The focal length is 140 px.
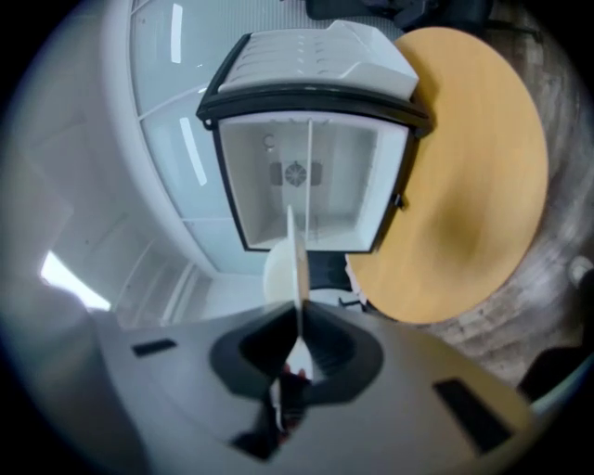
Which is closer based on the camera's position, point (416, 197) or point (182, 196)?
point (416, 197)

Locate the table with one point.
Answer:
(464, 167)

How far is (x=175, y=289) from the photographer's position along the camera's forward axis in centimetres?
151.2

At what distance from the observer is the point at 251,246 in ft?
1.493

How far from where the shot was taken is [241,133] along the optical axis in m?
0.298

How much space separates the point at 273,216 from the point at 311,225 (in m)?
0.170

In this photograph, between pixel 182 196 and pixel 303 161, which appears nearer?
pixel 303 161

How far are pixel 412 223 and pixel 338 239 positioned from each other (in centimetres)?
24.3

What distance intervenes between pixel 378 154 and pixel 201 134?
3.629 ft

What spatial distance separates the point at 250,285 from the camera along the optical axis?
6.663 ft

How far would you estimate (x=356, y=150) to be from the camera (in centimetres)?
41.7

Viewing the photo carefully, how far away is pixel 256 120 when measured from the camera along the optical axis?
0.234 meters

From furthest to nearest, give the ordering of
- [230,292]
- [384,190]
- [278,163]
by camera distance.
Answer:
[230,292] → [278,163] → [384,190]

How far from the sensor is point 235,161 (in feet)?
1.020

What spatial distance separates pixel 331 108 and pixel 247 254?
1704 millimetres

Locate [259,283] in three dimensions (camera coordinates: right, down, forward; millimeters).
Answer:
(-613, 754, 2043)

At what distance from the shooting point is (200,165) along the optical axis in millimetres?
903

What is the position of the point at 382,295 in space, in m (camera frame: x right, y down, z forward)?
(0.277, 0.202, 0.400)

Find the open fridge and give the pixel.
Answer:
[305,185]

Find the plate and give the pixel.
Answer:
(295, 246)
